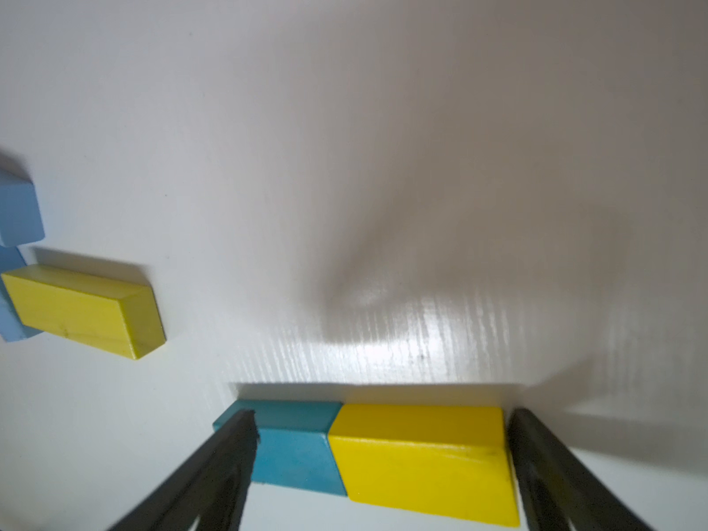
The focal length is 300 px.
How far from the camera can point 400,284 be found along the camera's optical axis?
9.3 centimetres

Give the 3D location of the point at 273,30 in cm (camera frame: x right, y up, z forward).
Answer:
(-2.2, 6.0, 8.3)

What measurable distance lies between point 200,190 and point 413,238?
7.7 centimetres

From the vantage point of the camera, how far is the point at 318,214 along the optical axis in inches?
3.79

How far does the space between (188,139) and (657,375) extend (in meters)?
0.155

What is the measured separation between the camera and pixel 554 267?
75 millimetres

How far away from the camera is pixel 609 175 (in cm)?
6.5

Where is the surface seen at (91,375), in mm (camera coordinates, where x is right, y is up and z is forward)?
(-146, -57, 179)

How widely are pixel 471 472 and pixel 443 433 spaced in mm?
12

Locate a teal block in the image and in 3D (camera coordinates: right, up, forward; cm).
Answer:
(295, 455), at (-2.2, -6.8, 11.6)

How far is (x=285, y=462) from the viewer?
0.120 metres

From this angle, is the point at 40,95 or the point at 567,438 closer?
the point at 567,438

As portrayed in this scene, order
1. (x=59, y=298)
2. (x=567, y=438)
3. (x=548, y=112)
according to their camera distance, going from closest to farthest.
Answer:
(x=548, y=112), (x=567, y=438), (x=59, y=298)

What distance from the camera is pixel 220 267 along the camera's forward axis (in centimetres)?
11.9

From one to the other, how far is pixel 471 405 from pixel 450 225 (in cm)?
5.7

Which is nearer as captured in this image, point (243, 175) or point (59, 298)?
point (243, 175)

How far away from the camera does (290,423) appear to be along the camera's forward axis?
0.116 m

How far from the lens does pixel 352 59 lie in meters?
0.078

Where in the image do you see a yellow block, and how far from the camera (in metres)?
(422, 464), 0.094 metres
